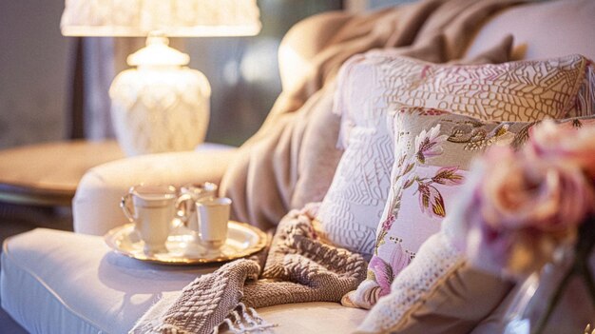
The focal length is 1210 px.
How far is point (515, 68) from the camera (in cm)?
191.6
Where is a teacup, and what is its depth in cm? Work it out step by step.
Location: (152, 213)
Edges: (147, 186), (159, 251)
Span in the image = √((159 - 147)² + (251 - 186)²) = 66 px
Physical span ≈ 11.0 cm
Distance from the camera = focal length · physical span / span in the image = 1210 · 11.0 / 66 = 201.7 cm
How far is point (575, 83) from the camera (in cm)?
187.3
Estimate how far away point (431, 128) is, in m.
1.756
